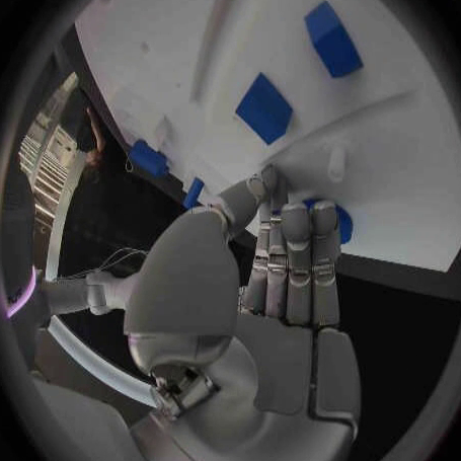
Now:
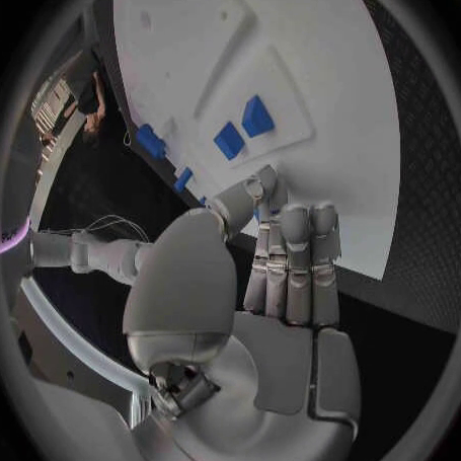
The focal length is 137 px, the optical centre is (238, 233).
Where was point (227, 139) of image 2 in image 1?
[261, 106]
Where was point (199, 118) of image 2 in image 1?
[201, 99]
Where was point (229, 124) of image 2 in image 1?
[259, 82]
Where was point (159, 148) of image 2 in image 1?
[159, 163]
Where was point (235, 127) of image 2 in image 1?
[270, 86]
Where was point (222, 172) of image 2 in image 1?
[244, 173]
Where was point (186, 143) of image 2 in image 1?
[190, 146]
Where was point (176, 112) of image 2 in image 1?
[169, 106]
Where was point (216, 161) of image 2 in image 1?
[234, 159]
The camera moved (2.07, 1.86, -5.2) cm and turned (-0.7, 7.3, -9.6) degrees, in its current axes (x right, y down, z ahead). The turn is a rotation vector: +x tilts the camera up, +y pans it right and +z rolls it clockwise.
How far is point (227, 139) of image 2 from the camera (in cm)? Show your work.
Same point in image 1: (261, 106)
Lens distortion: too large to triangulate
Estimated depth ~ 10.3 cm
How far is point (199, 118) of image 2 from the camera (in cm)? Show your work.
Same point in image 1: (201, 99)
Lens distortion: too large to triangulate
Estimated depth ~ 12.9 cm
